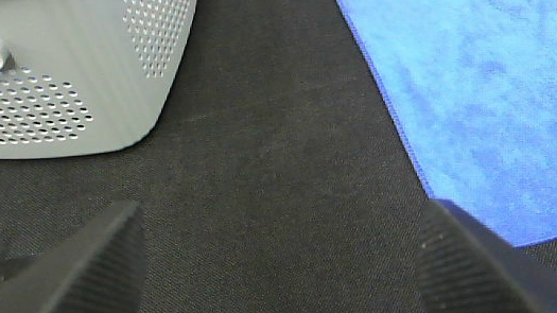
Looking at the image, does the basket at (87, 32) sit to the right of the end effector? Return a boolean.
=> false
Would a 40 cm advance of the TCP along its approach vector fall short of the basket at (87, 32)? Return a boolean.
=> false
